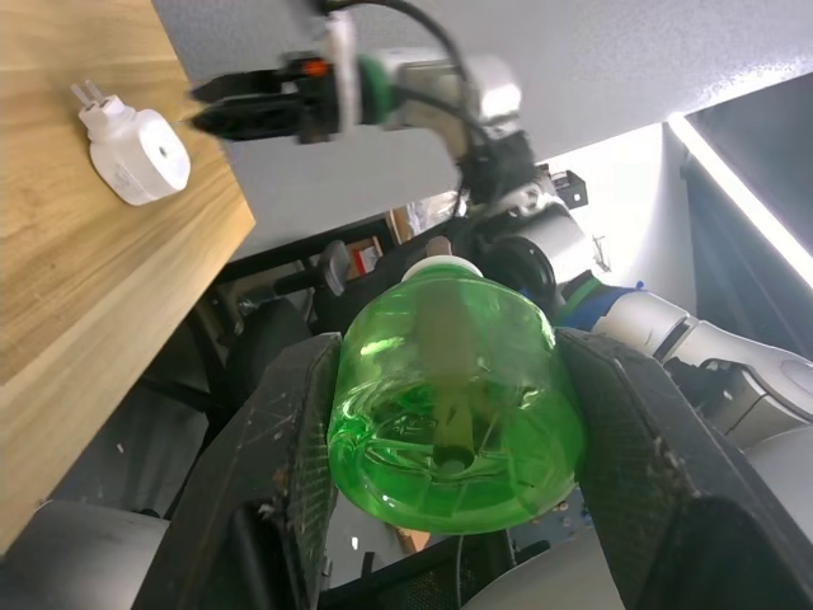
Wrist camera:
Input: What gripper opening do I need for the green bottle?
Output: About 4 cm
